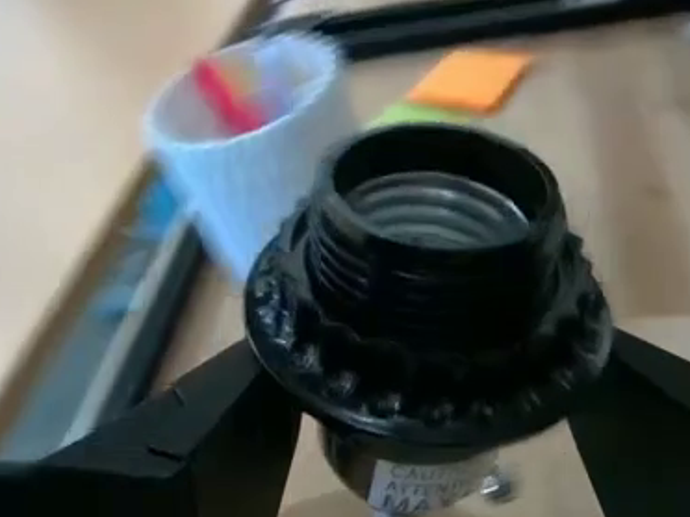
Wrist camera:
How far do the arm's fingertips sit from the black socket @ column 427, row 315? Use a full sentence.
From the end effector fingertips to the black socket @ column 427, row 315 it is 1.7 in.
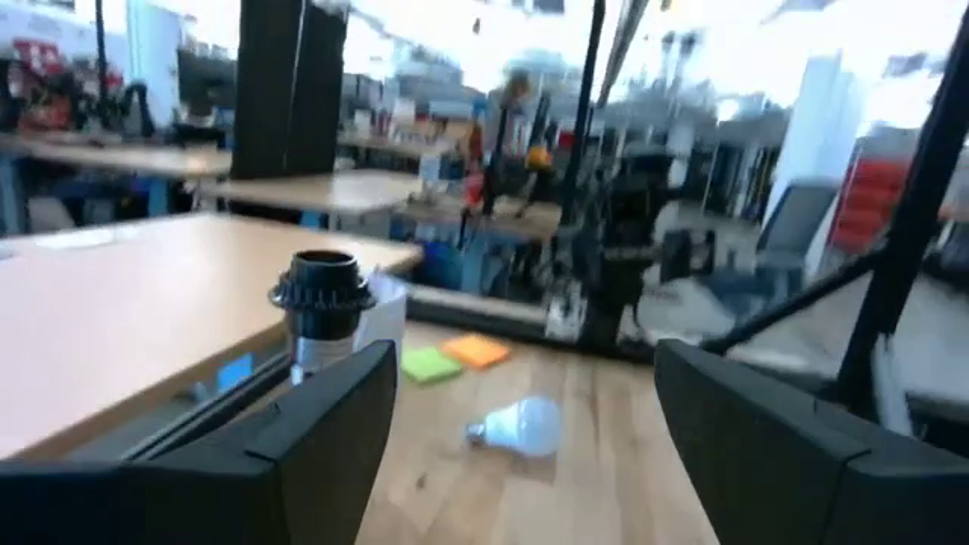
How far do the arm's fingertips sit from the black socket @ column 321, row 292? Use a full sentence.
From the end effector fingertips to the black socket @ column 321, row 292 it is 6.1 in.
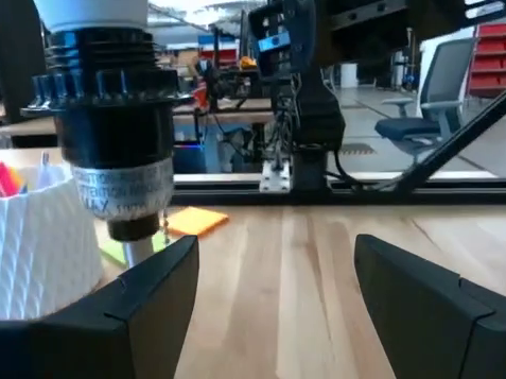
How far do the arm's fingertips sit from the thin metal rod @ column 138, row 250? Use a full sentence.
From the end effector fingertips to the thin metal rod @ column 138, row 250 it is 2.1 in.
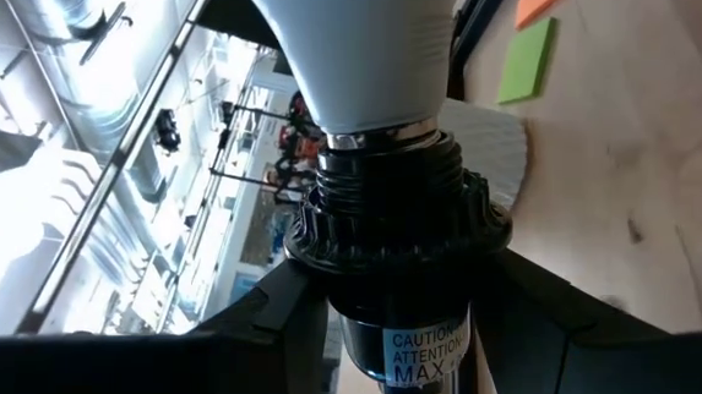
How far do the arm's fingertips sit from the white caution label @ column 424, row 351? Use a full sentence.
From the end effector fingertips to the white caution label @ column 424, row 351 it is 1.1 in.
